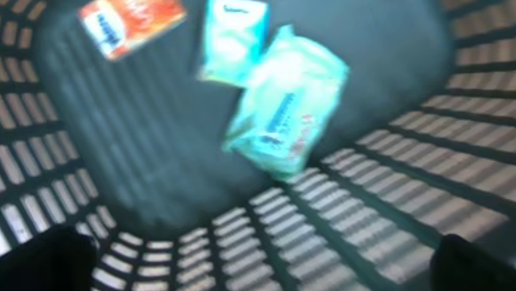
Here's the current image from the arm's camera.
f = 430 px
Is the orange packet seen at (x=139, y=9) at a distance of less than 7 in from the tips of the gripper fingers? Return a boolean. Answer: False
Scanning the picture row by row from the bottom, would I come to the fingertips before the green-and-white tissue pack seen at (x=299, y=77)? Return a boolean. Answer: True
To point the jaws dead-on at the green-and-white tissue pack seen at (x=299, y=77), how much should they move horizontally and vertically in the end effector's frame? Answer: 1.3 in right; 3.1 in down
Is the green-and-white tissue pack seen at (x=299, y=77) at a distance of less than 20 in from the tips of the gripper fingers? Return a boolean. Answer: True
